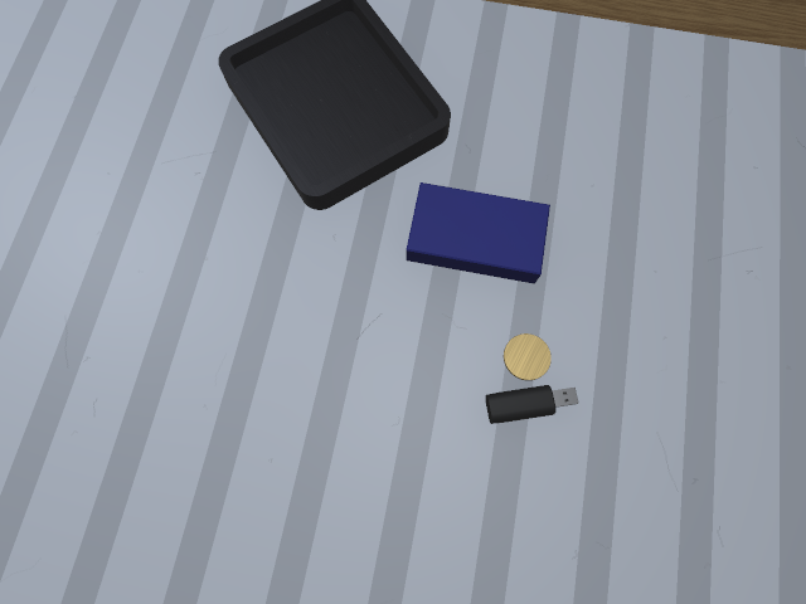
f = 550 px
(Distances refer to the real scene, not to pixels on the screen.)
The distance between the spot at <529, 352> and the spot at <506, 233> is 6.3 centimeters.
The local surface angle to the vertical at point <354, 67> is 90°.
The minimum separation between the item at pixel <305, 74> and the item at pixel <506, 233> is 2.1 centimeters.
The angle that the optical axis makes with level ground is 73°.
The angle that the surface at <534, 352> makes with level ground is 0°.
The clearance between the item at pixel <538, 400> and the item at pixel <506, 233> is 5.5 centimeters.
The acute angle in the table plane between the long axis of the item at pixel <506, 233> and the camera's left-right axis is 11°.
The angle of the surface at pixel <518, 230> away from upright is 90°.
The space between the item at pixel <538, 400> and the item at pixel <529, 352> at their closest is 0.4 centimeters.
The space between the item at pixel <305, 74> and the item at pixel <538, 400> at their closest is 13.4 centimeters.
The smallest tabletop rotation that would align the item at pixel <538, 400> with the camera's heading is 82°.
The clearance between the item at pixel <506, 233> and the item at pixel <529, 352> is 2.8 centimeters.
